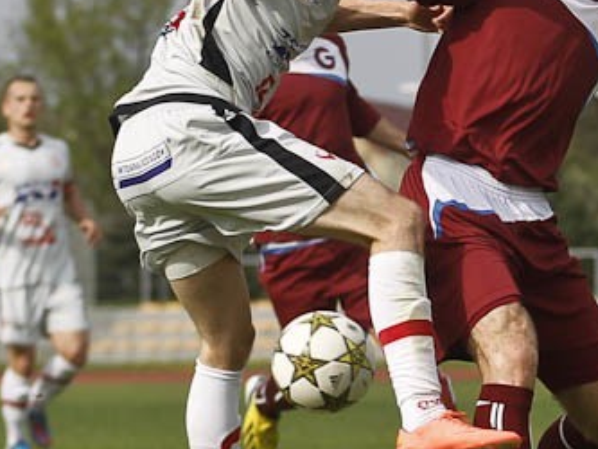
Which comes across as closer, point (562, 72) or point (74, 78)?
point (562, 72)

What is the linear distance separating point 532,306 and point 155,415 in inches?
558

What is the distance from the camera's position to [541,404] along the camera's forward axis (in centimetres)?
2031

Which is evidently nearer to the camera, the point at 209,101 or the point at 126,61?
the point at 209,101

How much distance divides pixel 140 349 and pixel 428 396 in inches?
1232

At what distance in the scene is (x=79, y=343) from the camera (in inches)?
591

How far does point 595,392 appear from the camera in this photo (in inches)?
285

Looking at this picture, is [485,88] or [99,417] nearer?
[485,88]

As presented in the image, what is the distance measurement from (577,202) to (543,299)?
38.1 m

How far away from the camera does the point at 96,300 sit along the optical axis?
4120cm

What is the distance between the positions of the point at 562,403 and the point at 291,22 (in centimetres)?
149

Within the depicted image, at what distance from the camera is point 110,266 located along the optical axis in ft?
138

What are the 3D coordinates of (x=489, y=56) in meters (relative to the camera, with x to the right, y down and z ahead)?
(0.58, -0.51, 7.13)

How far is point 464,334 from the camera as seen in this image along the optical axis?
22.8 feet

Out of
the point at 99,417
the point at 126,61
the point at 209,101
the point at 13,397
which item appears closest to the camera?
the point at 209,101

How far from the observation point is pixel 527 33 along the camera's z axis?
7.12m

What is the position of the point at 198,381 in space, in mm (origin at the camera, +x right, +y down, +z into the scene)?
(-324, 506, 7522)

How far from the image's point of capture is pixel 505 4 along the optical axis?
23.6 feet

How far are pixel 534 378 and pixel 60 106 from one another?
2084 inches

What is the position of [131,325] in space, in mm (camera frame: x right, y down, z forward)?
(-2707, 1645, 37850)

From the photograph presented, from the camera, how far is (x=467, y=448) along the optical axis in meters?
6.30

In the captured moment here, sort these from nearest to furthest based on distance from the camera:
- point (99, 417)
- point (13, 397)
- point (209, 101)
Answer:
point (209, 101) < point (13, 397) < point (99, 417)

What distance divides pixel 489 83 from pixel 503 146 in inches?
7.8
